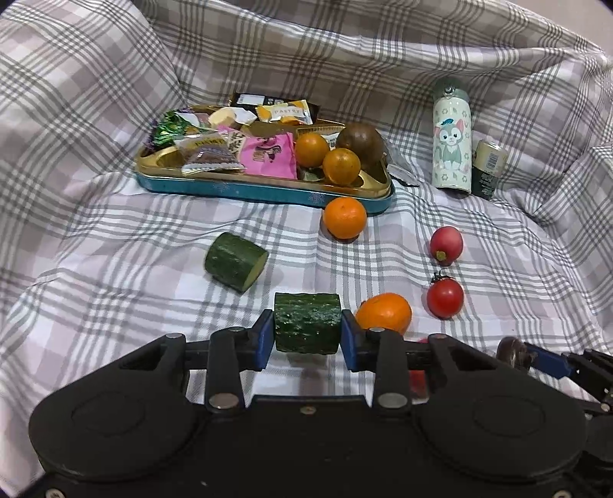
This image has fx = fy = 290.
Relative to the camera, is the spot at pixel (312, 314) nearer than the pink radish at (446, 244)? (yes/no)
Yes.
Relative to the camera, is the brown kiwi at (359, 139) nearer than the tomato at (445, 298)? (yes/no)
No.
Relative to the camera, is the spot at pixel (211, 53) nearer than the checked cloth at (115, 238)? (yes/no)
No.
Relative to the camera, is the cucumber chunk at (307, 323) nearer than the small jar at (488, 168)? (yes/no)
Yes.
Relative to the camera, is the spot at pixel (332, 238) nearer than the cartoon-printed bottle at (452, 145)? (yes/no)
Yes.
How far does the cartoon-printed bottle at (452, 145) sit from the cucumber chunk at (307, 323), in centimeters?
36.6
